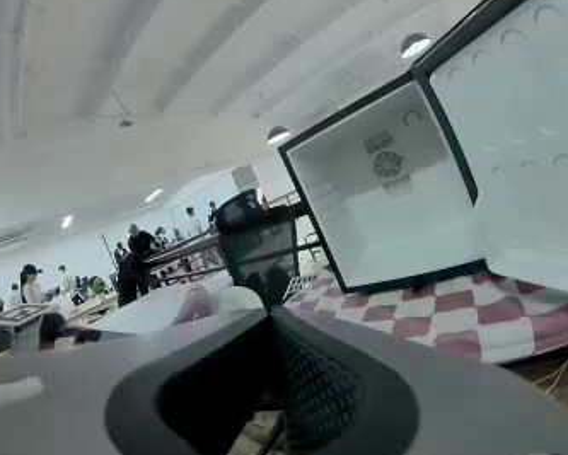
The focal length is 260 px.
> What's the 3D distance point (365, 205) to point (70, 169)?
5203 mm
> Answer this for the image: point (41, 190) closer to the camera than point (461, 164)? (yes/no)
no
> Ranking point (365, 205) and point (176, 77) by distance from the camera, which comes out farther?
point (176, 77)
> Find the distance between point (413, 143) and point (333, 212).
321 mm
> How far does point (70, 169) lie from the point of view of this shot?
3812 mm
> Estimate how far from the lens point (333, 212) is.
793 mm
